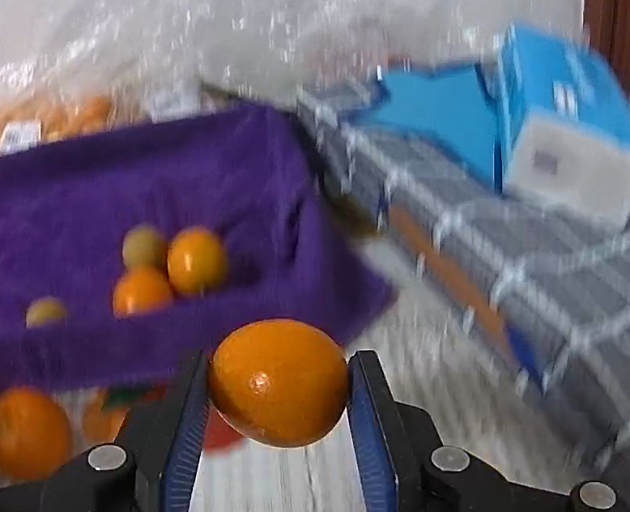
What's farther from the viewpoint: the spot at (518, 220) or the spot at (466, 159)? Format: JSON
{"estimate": "spot at (466, 159)"}
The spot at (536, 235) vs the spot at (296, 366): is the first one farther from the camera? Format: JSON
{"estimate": true}
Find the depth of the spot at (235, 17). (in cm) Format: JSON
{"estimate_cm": 42.6}
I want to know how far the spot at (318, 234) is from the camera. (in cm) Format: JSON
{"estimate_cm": 25.1}
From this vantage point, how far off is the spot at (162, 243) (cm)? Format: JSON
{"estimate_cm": 27.4}
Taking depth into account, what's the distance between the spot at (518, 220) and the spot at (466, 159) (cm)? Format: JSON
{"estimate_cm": 6.8}
